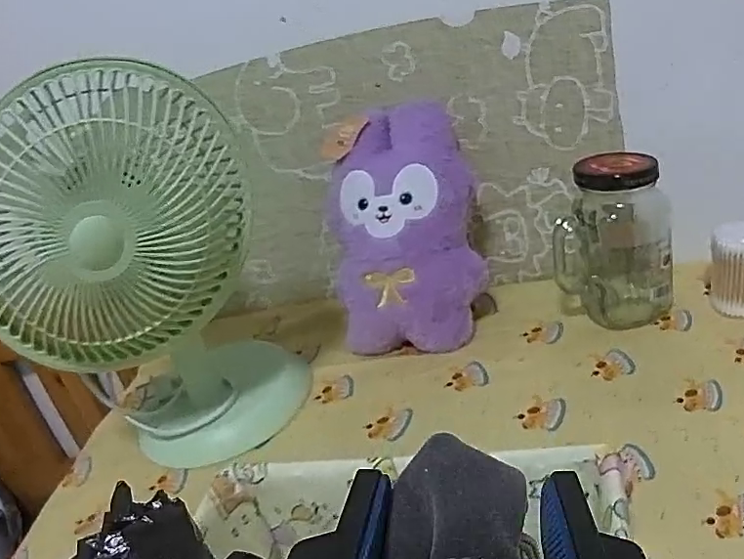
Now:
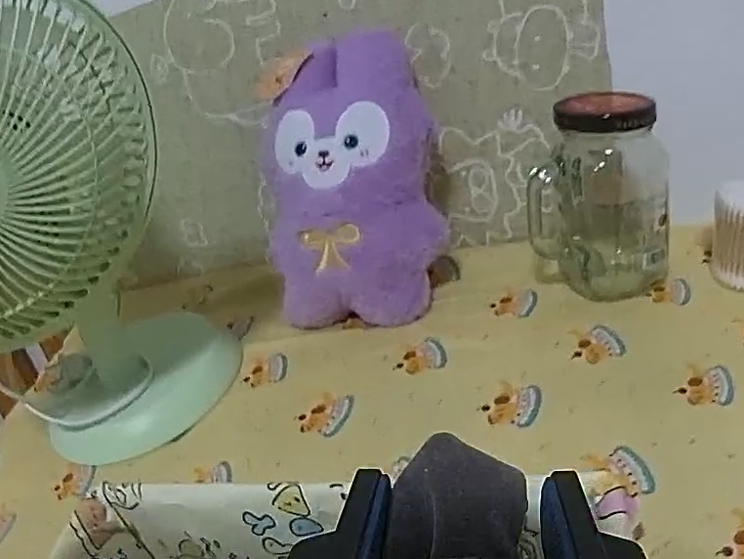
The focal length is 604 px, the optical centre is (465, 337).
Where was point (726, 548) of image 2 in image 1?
[709, 519]
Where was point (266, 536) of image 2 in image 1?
hidden
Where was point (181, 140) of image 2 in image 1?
[252, 191]
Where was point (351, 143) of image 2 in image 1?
[406, 199]
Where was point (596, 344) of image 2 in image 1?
[610, 364]
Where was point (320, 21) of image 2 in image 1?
[374, 91]
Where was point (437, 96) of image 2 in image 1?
[476, 155]
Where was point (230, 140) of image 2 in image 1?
[297, 192]
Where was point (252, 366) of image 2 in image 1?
[322, 386]
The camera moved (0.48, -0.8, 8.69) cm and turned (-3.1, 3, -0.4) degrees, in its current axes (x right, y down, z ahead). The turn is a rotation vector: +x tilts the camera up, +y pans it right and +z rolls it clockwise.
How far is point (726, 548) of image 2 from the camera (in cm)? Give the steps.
In image 1: (709, 519)
Lens distortion: too large to triangulate
Depth by eye ≈ 24.8 cm
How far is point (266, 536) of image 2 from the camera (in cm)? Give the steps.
In image 1: hidden, so can't triangulate
Depth by eye ≈ 19.2 cm
